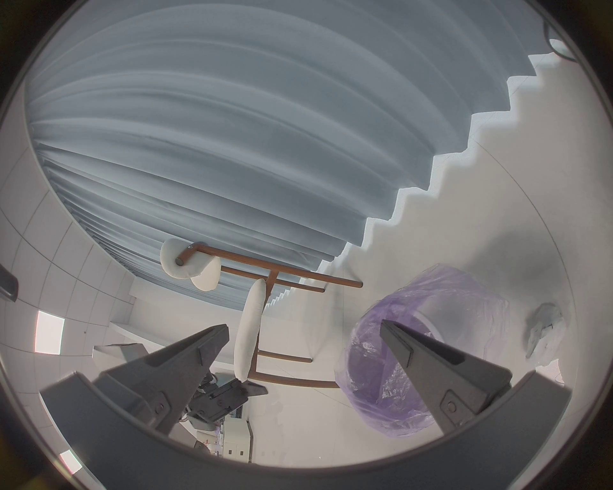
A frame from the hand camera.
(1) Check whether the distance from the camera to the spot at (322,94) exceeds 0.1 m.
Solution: yes
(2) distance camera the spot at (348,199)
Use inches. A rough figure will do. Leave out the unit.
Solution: 23
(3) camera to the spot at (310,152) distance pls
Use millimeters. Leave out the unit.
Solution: 469
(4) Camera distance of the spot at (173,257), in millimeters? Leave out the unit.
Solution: 410
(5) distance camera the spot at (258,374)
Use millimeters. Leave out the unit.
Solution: 457
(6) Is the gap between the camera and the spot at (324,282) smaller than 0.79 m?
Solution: no
